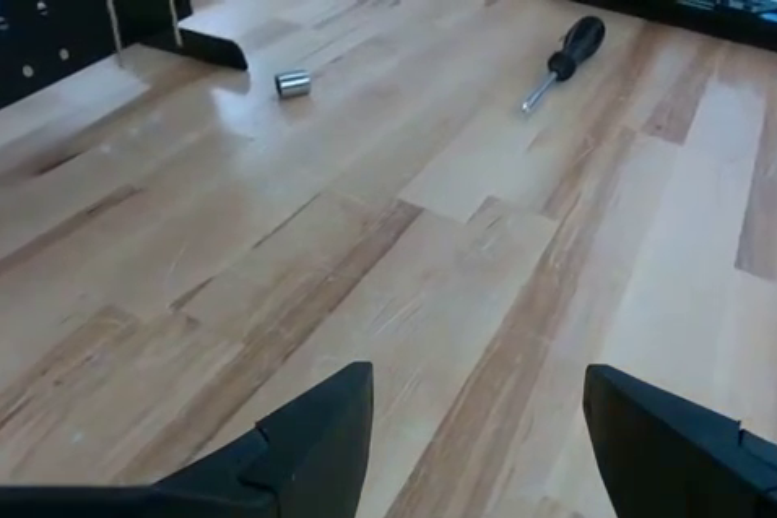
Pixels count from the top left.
Query: tcp to the screwdriver along the approach axis, how far
Use cm.
Result: 37 cm
Query: The screwdriver, left of the hand or right of it?
Result: right
Query: How far vertically does the screwdriver sit from the gripper's forward line, in the gripper's own frame? Use cm.
Result: up: 11 cm
